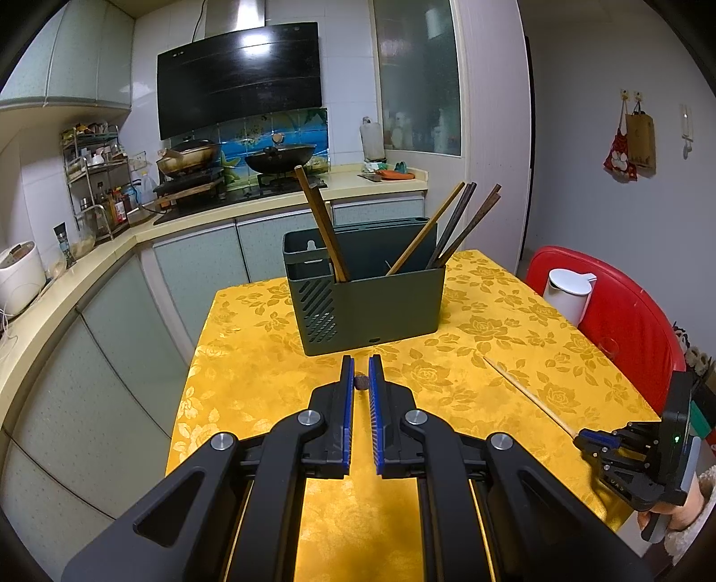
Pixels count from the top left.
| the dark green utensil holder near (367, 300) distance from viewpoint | 0.36 meters |
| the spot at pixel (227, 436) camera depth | 0.06 meters |
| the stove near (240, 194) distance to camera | 1.03 meters |
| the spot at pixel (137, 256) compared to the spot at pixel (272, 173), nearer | the spot at pixel (137, 256) |
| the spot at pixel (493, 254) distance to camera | 0.96 meters |
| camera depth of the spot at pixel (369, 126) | 1.25 meters |
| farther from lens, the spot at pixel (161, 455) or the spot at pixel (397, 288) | the spot at pixel (161, 455) |
